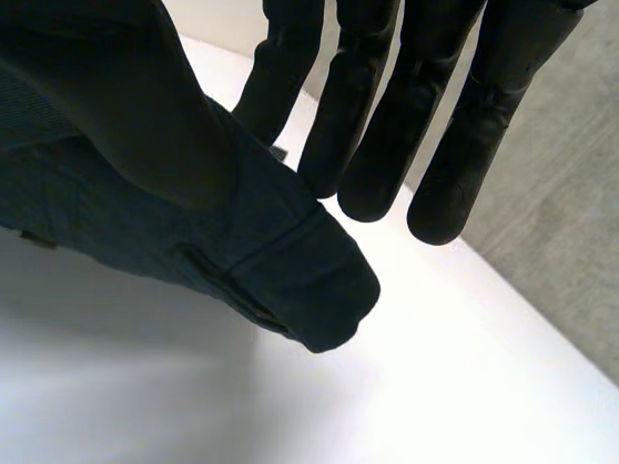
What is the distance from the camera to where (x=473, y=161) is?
12.1 cm

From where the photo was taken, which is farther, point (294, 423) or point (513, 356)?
point (513, 356)

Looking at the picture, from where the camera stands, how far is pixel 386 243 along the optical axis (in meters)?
0.501

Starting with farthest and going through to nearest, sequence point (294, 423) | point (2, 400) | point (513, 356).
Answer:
point (513, 356) → point (294, 423) → point (2, 400)

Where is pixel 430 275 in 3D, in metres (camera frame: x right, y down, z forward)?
(0.137, 0.049, 0.498)

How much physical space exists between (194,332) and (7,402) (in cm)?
9.3

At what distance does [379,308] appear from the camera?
0.381 metres

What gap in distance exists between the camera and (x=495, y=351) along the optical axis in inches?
17.28

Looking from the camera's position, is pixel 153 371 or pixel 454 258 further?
pixel 454 258

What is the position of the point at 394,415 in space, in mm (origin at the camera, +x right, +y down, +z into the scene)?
(56, 121, 286)

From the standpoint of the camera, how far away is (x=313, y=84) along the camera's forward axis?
2.832 feet

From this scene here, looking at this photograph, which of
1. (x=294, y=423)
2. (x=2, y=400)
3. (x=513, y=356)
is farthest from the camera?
(x=513, y=356)

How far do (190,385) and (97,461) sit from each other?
2.17 inches

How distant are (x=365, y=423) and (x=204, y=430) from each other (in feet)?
0.350

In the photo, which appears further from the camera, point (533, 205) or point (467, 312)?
point (533, 205)

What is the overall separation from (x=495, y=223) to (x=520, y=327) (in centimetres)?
17.5

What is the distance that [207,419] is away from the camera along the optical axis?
0.211 m

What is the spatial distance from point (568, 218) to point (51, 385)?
611 millimetres

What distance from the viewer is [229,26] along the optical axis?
786 millimetres

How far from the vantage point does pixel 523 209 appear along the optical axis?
62.0 centimetres

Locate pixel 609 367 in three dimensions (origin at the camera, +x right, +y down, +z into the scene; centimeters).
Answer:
(38.2, 17.2, 55.7)

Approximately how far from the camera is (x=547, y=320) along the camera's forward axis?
60.1 centimetres
